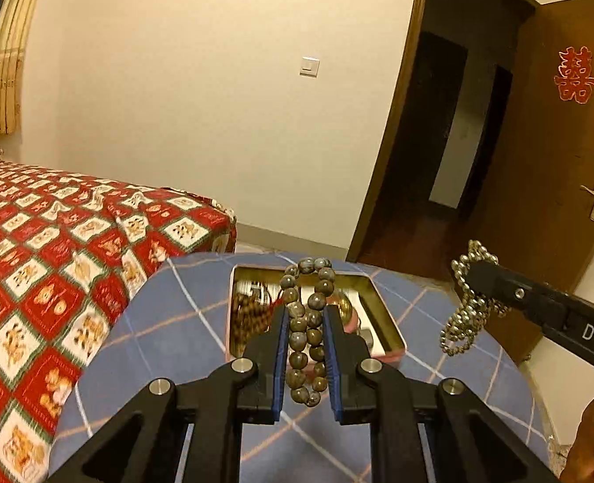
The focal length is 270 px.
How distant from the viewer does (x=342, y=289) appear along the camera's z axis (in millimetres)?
407

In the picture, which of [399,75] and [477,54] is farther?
[477,54]

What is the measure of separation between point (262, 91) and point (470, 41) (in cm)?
273.2

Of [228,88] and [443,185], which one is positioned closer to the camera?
[228,88]

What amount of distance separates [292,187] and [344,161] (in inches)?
12.34

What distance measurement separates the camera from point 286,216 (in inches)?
61.18

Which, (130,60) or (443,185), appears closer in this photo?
(130,60)

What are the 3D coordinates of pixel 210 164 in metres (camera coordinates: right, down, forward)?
(-0.494, -0.436, 1.449)

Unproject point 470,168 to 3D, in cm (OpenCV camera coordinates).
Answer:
(209.0, -89.0, 271.0)

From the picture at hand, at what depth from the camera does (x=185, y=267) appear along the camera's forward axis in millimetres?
381

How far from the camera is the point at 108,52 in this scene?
1129 mm

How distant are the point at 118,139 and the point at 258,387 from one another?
191.1 cm

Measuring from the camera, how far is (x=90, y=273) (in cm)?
32.0

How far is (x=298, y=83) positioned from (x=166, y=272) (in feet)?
3.941

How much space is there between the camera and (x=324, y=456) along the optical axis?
19.5 cm

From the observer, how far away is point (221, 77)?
121.3 centimetres

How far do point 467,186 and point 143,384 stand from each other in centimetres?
355.0

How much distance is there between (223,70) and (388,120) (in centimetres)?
90.6

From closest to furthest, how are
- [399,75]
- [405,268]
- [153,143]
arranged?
[399,75] < [153,143] < [405,268]

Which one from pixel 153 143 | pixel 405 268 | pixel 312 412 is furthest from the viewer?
pixel 405 268

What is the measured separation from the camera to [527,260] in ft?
3.097

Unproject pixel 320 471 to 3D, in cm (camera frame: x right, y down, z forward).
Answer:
(2.0, 20.9, 18.0)

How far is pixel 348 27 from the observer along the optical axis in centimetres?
102.1
